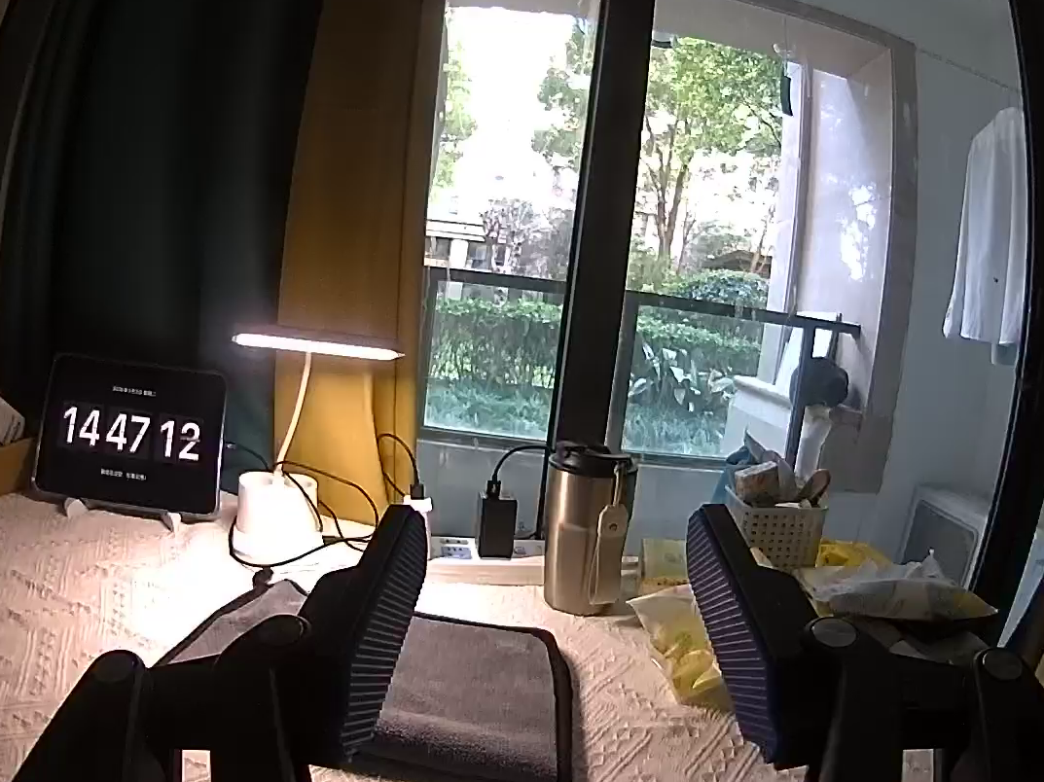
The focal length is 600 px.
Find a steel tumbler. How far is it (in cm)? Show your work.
Location: (589, 529)
Opposite edges: (547, 527), (627, 532)
Size in the image = sqrt((627 - 547)^2 + (532 - 527)^2) = 80 px
Actual size: about 7.9 cm
Distance from the camera = focal length * actual size / size in the image = 600 * 7.9 / 80 = 59.2 cm
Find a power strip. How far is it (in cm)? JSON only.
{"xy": [486, 558], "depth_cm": 62.6}
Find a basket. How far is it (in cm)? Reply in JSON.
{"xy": [778, 529], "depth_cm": 59.3}
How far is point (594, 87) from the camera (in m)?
0.762
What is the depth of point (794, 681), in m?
0.074
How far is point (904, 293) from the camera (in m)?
2.125
